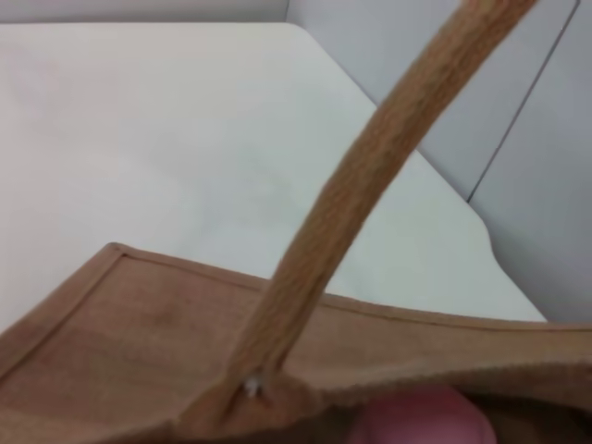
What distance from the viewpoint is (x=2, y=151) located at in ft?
1.333

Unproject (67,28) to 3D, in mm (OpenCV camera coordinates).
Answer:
(-236, -196, 569)

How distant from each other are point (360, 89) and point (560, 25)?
9.98 inches

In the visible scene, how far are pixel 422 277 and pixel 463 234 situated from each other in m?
0.075

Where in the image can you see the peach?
(421, 421)

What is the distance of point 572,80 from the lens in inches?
15.99

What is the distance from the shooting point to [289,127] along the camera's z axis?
52.4 centimetres

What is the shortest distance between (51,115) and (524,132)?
378 millimetres

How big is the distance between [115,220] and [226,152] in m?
0.124

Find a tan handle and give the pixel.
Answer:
(370, 175)

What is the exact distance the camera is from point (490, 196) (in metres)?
0.491

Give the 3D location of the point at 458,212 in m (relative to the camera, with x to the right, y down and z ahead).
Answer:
(0.136, -0.010, 0.490)

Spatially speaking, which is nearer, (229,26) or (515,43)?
(515,43)

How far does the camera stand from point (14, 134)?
0.423m

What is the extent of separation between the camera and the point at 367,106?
23.15 inches

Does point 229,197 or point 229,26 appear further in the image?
point 229,26

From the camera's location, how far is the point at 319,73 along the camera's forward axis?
0.622 meters

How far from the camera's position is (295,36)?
682mm
